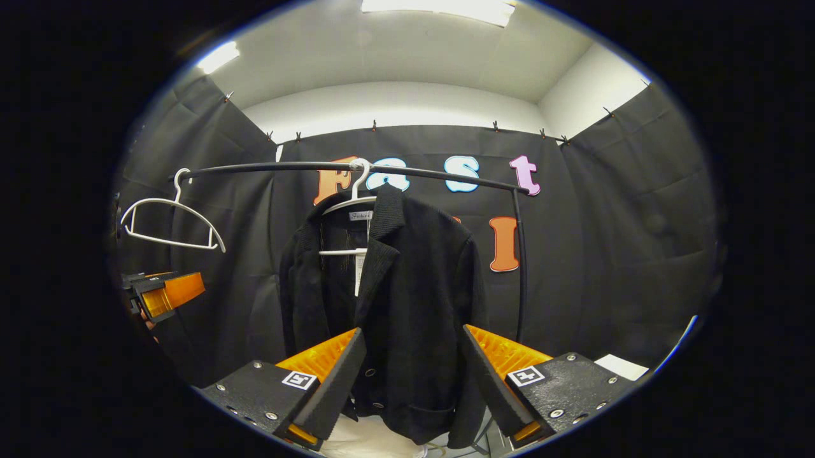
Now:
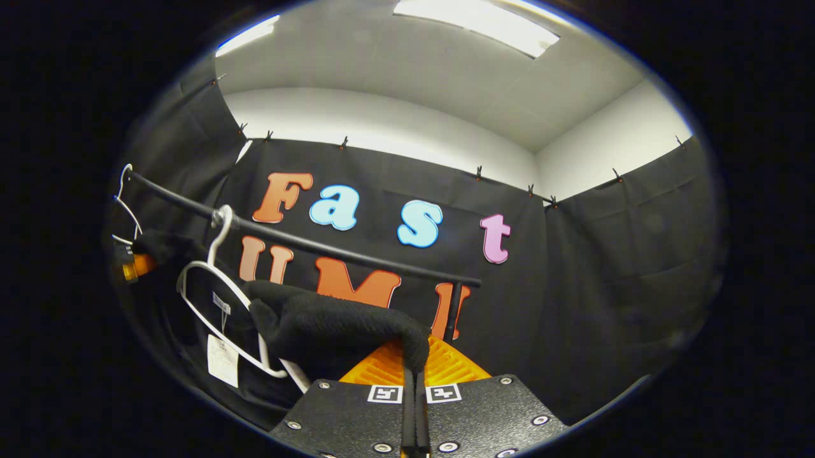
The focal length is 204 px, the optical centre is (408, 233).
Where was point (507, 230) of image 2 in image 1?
[533, 167]
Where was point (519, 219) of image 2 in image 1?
[541, 157]
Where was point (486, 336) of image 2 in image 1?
[543, 259]
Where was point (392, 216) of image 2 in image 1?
[438, 172]
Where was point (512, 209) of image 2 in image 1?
[533, 150]
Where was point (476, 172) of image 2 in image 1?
[493, 126]
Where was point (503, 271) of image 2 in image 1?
[540, 201]
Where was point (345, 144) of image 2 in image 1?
[375, 126]
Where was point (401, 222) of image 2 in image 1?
[446, 175]
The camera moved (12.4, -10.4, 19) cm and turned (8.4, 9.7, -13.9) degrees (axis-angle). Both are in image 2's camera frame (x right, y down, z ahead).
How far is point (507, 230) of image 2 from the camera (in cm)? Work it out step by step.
Same point in image 1: (533, 167)
Lens distortion: too large to triangulate
Depth ≈ 102.5 cm
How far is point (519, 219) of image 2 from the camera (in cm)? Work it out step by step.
Same point in image 1: (541, 157)
Lens distortion: too large to triangulate
Depth ≈ 107.3 cm
